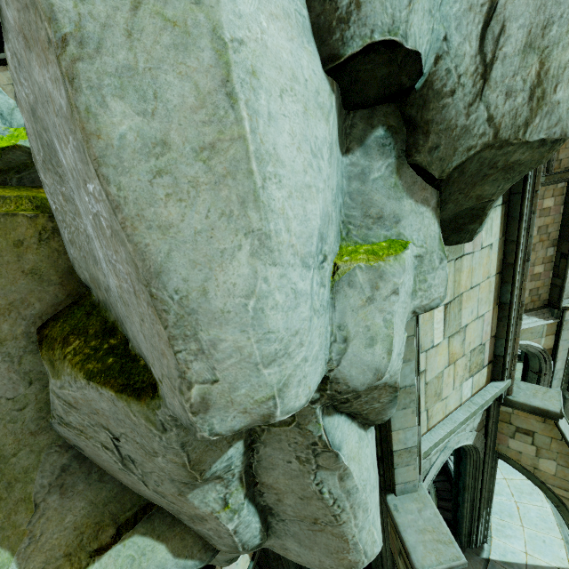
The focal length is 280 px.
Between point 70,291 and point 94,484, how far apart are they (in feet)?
8.43

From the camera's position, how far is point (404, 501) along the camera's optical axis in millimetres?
5605

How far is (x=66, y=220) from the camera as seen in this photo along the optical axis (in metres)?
3.10

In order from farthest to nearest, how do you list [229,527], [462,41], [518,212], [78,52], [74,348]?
[518,212], [229,527], [74,348], [462,41], [78,52]

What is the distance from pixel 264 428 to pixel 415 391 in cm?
305

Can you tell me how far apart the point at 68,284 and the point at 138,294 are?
2625 millimetres

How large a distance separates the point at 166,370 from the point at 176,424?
698 mm

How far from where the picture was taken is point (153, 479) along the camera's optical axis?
10.7ft

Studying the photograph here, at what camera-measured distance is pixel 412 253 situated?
2.79 m

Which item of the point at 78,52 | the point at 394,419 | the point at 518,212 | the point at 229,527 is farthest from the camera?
the point at 518,212

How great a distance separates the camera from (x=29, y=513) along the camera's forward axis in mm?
3420

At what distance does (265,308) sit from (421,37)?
2245mm

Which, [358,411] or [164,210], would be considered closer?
[164,210]

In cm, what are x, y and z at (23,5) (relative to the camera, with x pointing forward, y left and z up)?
(148, 136, 145)

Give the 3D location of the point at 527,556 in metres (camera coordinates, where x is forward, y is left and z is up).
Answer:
(9.31, -7.96, -8.92)

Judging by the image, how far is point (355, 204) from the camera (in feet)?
8.65

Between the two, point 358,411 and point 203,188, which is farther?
point 358,411

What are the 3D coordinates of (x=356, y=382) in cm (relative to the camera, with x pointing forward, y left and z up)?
(257, -65, -89)

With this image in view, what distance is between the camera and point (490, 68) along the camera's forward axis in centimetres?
234

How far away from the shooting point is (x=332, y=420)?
295 centimetres

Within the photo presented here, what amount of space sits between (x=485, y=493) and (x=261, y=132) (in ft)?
39.5

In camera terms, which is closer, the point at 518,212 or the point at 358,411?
the point at 358,411

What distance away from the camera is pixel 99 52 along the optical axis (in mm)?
1413
